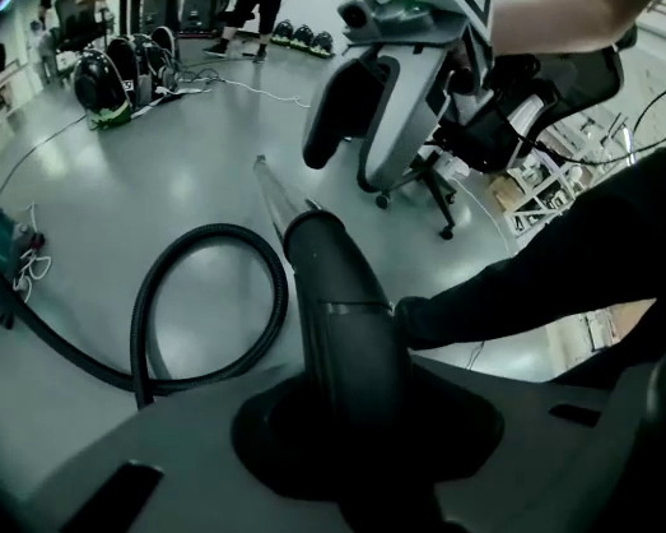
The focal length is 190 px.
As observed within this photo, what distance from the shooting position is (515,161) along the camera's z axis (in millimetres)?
481

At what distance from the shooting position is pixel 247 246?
0.560 m

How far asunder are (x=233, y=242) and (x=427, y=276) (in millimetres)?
707

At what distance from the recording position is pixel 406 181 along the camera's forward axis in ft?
2.738

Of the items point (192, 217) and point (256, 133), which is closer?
point (192, 217)

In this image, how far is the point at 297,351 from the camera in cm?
48.1

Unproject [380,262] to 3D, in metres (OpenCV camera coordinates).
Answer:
(0.170, -0.016, 0.679)

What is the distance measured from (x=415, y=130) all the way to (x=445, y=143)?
2.469ft

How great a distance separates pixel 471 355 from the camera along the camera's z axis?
0.631 metres

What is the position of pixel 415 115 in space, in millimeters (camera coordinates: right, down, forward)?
(45, -87, 86)

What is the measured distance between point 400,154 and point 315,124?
0.082 m

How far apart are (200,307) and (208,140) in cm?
72.2

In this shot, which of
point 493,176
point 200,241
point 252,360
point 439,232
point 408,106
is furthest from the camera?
point 493,176

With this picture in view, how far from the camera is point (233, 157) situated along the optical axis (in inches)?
27.25

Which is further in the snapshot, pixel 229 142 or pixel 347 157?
pixel 347 157

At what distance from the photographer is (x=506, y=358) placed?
0.681m

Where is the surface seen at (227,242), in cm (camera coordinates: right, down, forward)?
(-31.5, -6.8, 54.5)

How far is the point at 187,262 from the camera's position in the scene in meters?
0.487

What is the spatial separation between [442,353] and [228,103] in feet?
5.382

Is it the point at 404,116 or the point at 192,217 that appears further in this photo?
the point at 192,217

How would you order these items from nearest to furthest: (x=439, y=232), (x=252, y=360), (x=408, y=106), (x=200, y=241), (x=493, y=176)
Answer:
1. (x=408, y=106)
2. (x=252, y=360)
3. (x=200, y=241)
4. (x=439, y=232)
5. (x=493, y=176)

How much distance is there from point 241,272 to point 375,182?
19.82 inches

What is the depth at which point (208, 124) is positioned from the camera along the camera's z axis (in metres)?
0.740
